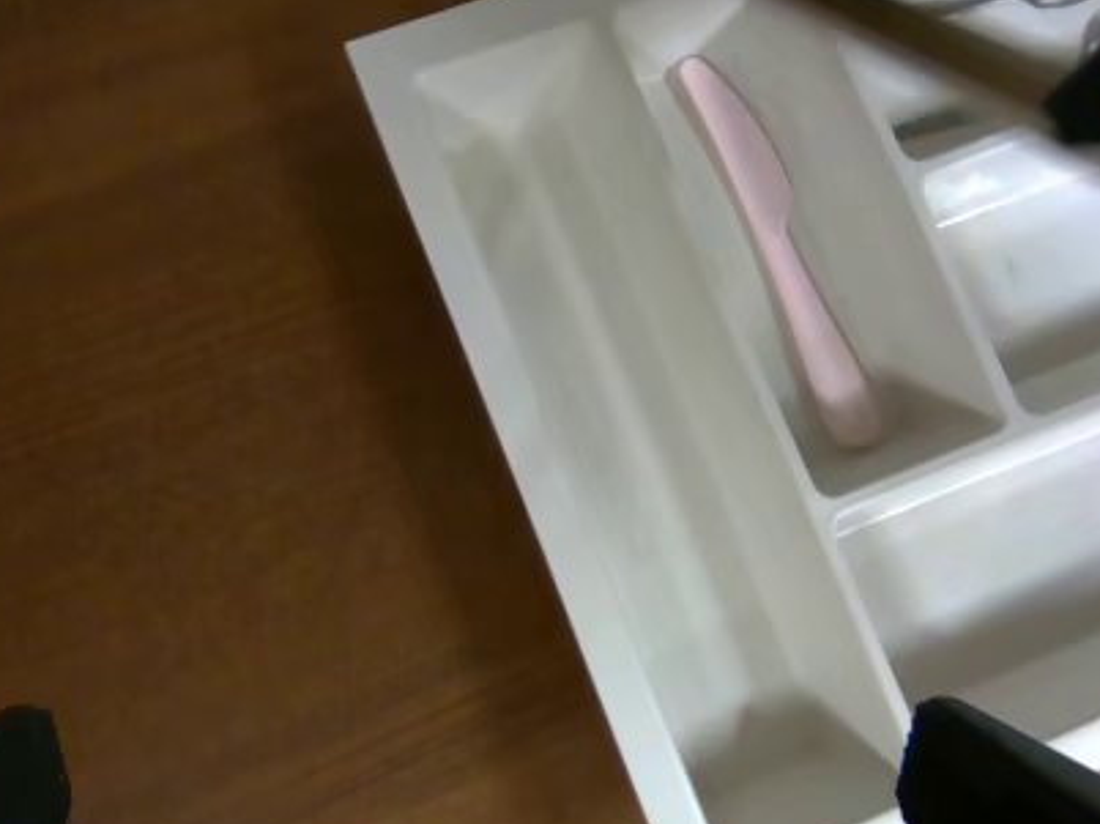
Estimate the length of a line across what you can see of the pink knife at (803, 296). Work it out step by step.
Actual size ≈ 17.3 cm
Endpoints: (704, 60), (865, 444)
Size in the image = √((865 − 704)² + (444 − 60)²) = 416 px
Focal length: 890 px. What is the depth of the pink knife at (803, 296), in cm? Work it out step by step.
Distance from the camera = focal length × actual size / size in the image = 890 × 17.3 / 416 = 37.0 cm
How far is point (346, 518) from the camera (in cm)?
34.7
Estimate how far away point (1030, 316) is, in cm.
36.9
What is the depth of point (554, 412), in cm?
35.6
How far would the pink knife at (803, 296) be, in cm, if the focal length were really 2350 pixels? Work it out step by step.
Distance from the camera = focal length × actual size / size in the image = 2350 × 17.3 / 416 = 97.7 cm
